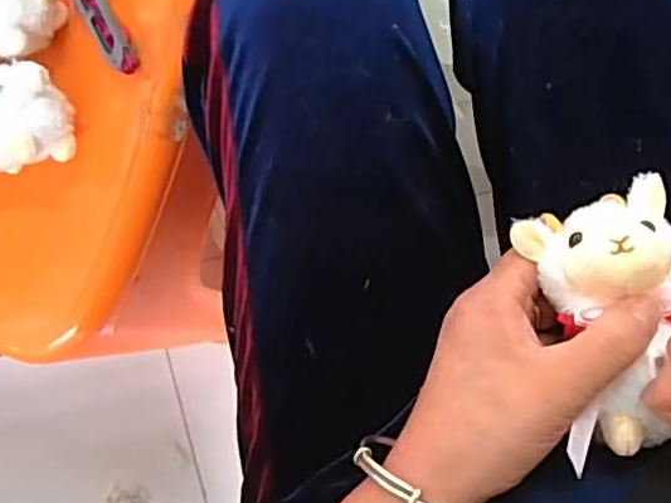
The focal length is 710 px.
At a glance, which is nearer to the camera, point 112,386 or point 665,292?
point 665,292

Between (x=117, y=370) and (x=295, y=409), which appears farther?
(x=117, y=370)

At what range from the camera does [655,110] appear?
0.313m

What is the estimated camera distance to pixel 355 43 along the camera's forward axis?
33.4cm

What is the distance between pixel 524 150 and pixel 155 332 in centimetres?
33.2

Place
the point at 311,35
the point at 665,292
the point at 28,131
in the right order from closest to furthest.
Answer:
the point at 665,292 → the point at 311,35 → the point at 28,131

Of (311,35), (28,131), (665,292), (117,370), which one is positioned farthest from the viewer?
(117,370)

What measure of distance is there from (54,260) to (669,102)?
0.396m

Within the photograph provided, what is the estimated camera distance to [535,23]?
32.6 centimetres

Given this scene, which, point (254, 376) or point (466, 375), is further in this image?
point (254, 376)

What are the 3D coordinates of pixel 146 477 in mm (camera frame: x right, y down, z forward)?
(-219, 263, 831)

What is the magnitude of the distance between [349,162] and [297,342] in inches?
3.59

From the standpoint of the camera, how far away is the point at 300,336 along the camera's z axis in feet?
1.147

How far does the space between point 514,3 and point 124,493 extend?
2.350 feet

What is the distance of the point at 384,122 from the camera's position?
0.342 meters

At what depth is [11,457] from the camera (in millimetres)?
862

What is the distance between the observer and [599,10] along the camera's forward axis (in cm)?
31.2

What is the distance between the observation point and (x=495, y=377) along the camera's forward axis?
0.282m

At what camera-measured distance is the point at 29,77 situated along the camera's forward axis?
45.4 cm

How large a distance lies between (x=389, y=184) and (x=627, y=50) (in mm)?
122

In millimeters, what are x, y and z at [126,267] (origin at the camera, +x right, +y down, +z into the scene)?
(-143, 11, 498)

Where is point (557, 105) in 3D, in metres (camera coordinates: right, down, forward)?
(0.105, -0.069, 0.335)
